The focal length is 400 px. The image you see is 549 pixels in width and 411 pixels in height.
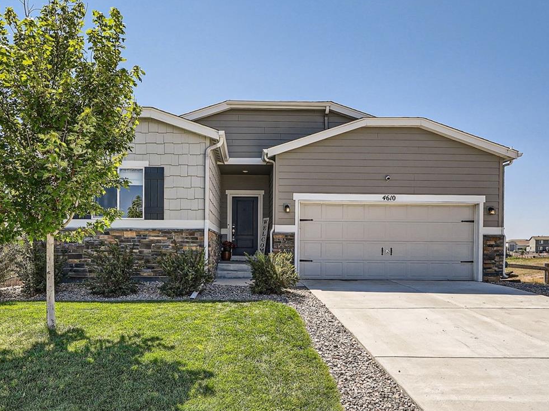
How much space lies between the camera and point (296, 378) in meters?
3.82

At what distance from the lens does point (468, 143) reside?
11.0 meters

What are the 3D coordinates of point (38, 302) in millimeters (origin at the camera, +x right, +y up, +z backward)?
(-4193, -1711, -6893)

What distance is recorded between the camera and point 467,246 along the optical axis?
1121 centimetres

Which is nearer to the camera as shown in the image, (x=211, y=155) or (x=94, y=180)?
(x=94, y=180)

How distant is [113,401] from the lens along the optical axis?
3.30 metres

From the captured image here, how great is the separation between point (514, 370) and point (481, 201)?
25.1ft

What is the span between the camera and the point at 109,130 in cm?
494

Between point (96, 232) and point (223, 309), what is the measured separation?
2.44 meters

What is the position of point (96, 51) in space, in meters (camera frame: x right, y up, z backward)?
(-2.30, 2.00, -4.89)

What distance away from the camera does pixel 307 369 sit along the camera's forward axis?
4.06m

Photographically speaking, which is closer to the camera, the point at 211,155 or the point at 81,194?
the point at 81,194

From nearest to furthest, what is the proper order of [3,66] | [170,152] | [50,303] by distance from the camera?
[3,66]
[50,303]
[170,152]

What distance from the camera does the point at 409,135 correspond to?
35.8 ft

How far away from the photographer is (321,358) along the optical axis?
14.6ft

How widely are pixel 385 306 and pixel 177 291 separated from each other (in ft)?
12.5

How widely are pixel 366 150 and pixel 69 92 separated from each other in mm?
7928

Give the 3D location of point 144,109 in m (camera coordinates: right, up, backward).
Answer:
(-2.94, 2.17, -8.67)

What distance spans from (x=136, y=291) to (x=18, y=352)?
11.4 feet

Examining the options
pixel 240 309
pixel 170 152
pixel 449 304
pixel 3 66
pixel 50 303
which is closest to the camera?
pixel 3 66

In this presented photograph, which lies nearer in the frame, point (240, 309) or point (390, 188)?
point (240, 309)

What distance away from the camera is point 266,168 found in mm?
12747

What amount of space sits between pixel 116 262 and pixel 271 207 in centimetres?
617
